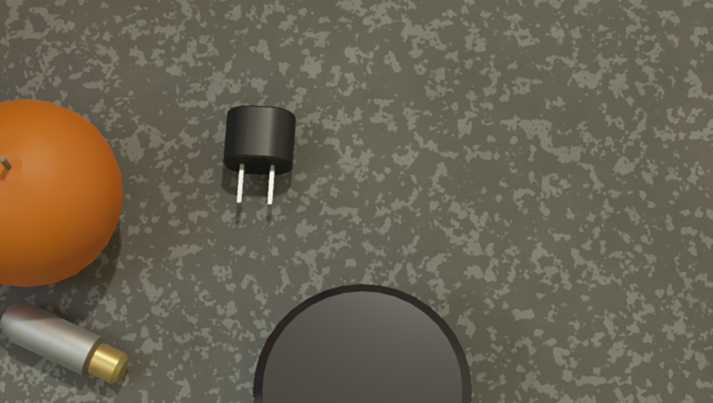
Judge whether the plug at pixel 63,342 lies more than 40in away from the camera. Write 1 for yes and 0 for no.
Answer: 0
How far away from the viewer does the point at 236,4 sit? Answer in a sentence.
Answer: It's roughly 26.8in from the lens.
For this image, determine the depth of the point at 12,185. Tell me briefly.
Answer: Roughly 23.1in from the viewpoint.
